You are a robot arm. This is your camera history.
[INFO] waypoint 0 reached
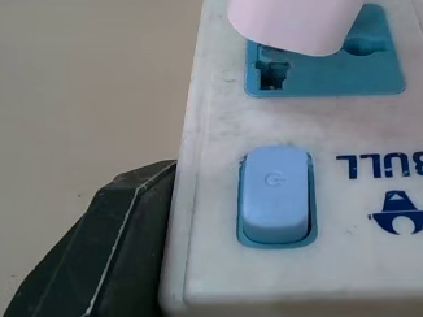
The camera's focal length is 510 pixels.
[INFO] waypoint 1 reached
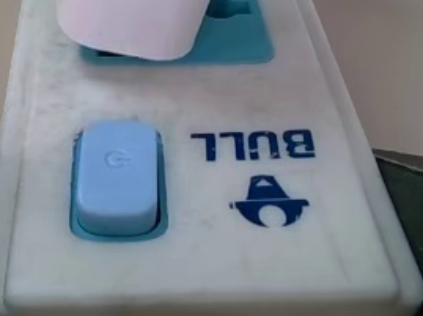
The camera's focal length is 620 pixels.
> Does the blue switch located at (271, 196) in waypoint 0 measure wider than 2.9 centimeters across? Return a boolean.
false
